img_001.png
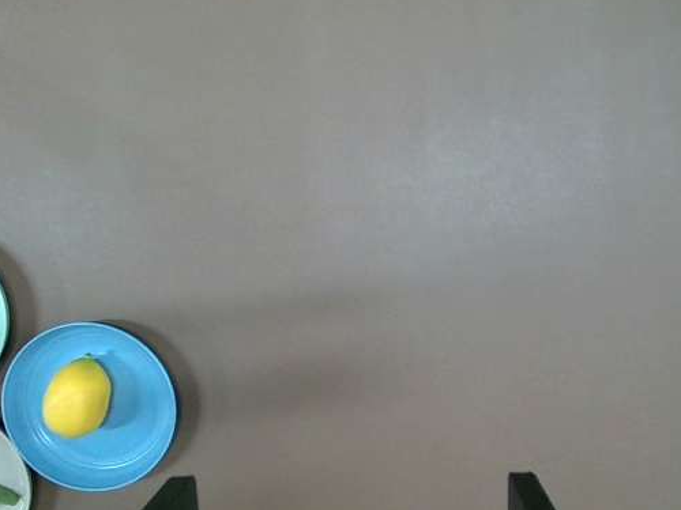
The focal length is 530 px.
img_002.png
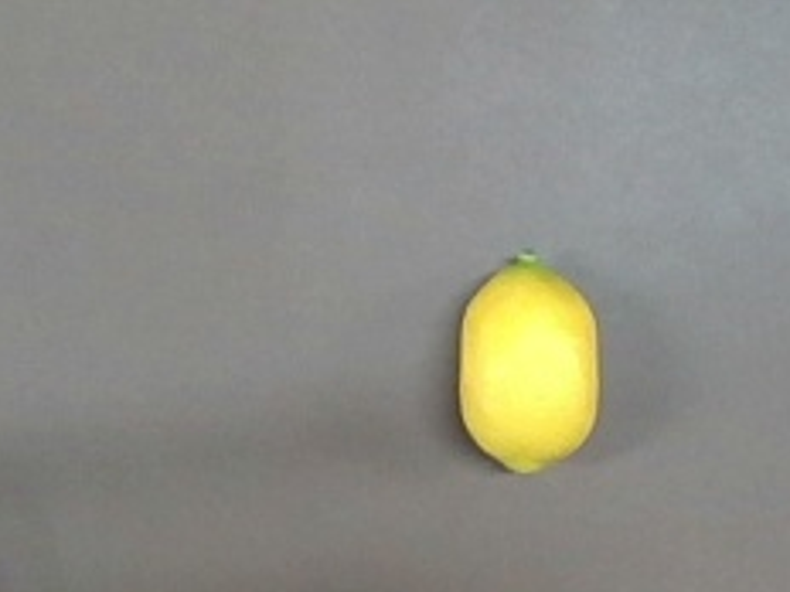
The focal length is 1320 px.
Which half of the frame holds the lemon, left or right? right
